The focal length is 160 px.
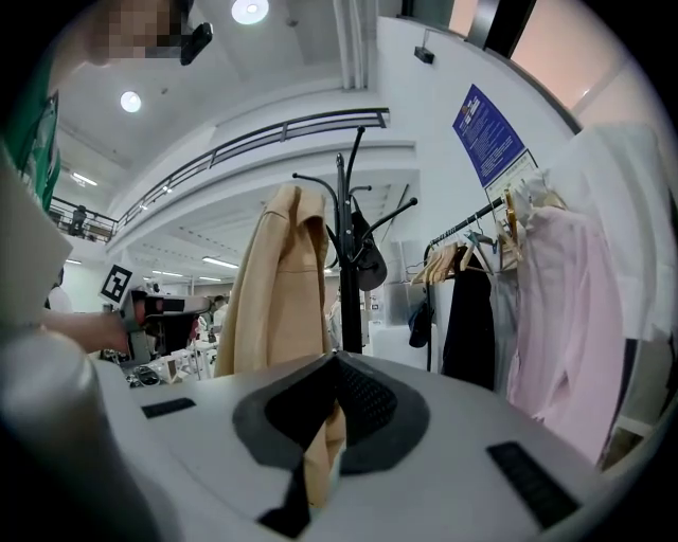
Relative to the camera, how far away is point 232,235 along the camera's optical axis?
116.15 inches

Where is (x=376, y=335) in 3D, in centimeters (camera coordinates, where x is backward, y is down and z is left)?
(-109.0, 43.4, -26.5)

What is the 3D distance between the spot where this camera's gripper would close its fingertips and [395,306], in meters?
1.167

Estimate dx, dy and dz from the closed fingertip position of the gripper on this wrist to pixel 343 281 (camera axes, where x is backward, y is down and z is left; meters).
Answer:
(-0.307, -0.036, -0.018)

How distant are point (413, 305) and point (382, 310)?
0.244 metres

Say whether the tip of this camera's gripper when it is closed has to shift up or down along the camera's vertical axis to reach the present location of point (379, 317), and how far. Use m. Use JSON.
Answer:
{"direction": "down", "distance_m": 0.339}

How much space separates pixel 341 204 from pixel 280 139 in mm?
2130

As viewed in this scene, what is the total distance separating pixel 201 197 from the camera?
1.474 meters

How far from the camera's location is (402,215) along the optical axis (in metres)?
1.939

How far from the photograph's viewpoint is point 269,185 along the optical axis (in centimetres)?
137.2

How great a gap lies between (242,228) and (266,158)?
183.8 cm

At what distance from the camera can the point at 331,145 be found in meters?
1.253

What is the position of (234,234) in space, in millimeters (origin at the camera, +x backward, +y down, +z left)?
(-2932, -834, 2180)

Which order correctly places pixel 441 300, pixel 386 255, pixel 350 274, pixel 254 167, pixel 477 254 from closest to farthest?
1. pixel 350 274
2. pixel 477 254
3. pixel 441 300
4. pixel 386 255
5. pixel 254 167

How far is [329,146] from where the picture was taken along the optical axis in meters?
1.262

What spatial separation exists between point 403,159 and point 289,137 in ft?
4.904

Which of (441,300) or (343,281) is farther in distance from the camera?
(441,300)

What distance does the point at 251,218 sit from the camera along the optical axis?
2.452 meters

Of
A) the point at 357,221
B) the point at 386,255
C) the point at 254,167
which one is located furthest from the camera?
the point at 254,167

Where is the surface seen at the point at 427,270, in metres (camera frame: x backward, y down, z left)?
(-0.605, -0.016, -0.359)

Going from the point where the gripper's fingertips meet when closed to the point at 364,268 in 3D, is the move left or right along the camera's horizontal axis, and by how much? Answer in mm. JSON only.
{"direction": "right", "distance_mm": 82}

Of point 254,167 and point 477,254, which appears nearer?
point 477,254

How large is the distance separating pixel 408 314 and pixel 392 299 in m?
0.174

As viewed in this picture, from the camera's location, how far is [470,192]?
0.645 m

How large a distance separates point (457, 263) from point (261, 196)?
5.883ft

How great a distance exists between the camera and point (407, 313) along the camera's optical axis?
3.771ft

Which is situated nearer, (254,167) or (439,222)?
(439,222)
